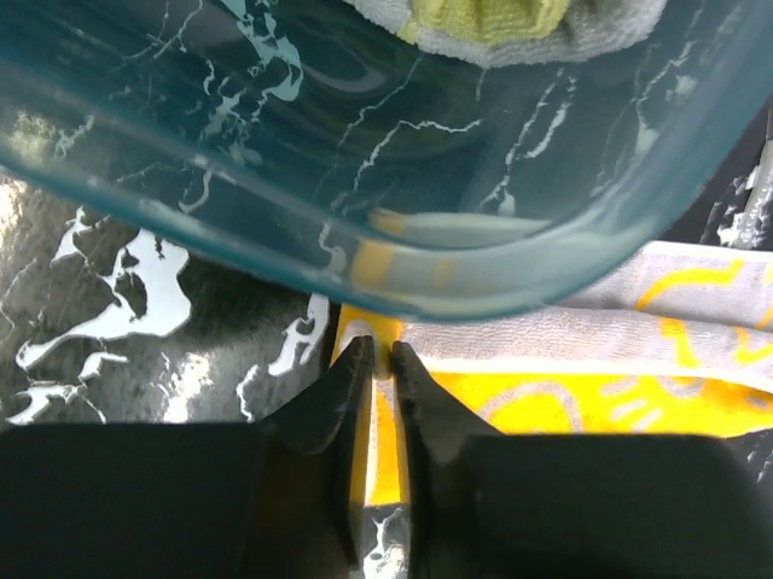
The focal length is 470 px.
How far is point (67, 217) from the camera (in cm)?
12.9
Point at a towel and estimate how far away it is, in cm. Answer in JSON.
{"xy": [594, 27], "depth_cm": 11.7}
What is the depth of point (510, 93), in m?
0.173
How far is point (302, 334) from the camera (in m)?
0.170
